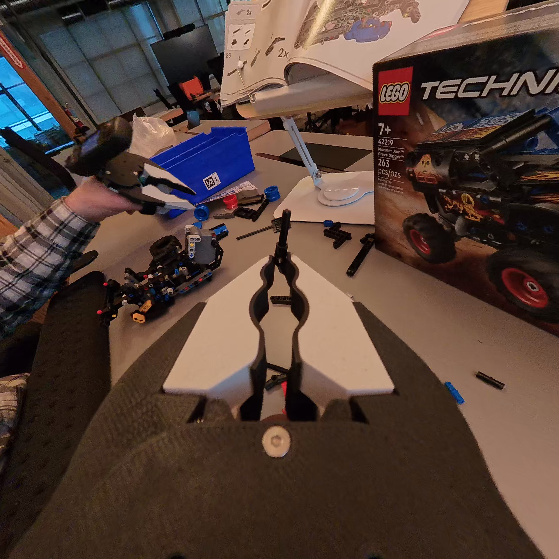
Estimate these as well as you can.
- what is the distance from camera to pixel column 58, row 351 minus the distance to pixel column 240, row 319
Answer in a sentence.
- Behind pixel column 240, row 319, at a greater camera distance, sits pixel column 58, row 351, by 236 mm.
- Tell me: pixel column 102, row 21 or pixel column 198, row 270, which is nearer the camera? Answer in a sentence.
- Of pixel column 102, row 21 and pixel column 198, row 270, nearest the camera position is pixel column 198, row 270.
- Taking 180 mm as the threshold, is pixel column 99, row 356 beyond it from the camera?
- Yes
- What is the Euclidean distance between pixel column 192, row 43 and pixel column 102, row 21? Answer in a sentence.
- Between pixel column 192, row 43 and pixel column 102, row 21, the distance is 2270 mm.
- Estimate the real-world distance between pixel column 58, row 351 and pixel column 181, row 234. Answer in a sentence.
- As the crow flies, pixel column 58, row 351 to pixel column 181, row 234 is 289 mm.
- Of pixel column 181, row 234 and pixel column 192, row 43, which one is farther from the camera? Answer in a sentence.
- Comparing how far pixel column 192, row 43 and pixel column 181, row 234 are from the camera, the farther is pixel column 192, row 43.
- How far do you reckon pixel column 99, row 356 is from pixel column 198, row 270? Answer in a sentence.
- The direct distance between pixel column 99, row 356 and pixel column 198, row 270 works out to 166 mm.
